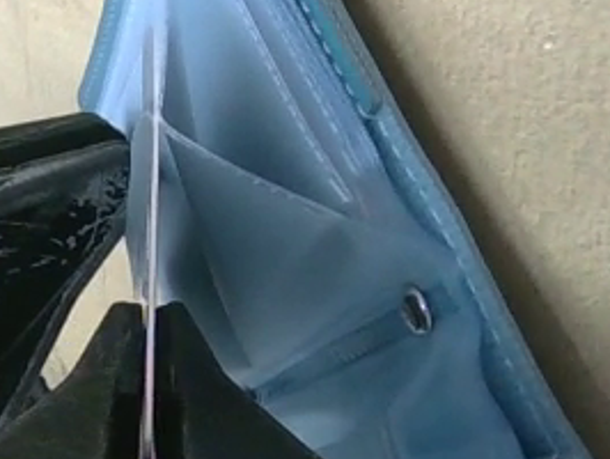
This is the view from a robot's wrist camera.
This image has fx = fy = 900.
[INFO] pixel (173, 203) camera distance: 15.1 cm
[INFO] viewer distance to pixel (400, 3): 11.2 cm
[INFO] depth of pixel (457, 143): 11.2 cm
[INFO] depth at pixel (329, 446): 14.2 cm
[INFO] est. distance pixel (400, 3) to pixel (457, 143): 1.8 cm
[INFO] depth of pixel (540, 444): 11.0 cm
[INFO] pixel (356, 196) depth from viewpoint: 12.2 cm
